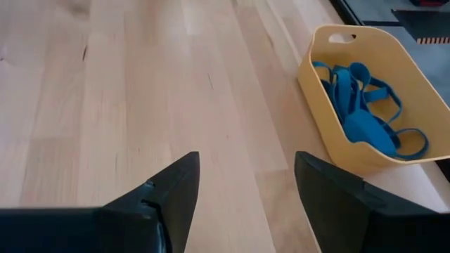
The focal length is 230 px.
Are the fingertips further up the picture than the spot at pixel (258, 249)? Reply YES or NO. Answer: YES.
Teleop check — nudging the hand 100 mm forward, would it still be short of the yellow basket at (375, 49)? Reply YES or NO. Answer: YES
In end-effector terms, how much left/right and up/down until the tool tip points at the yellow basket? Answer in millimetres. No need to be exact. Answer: 220 mm to the right and 42 mm up, roughly.
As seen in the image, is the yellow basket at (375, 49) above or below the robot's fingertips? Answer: The yellow basket at (375, 49) appears above the robot's fingertips in the image.
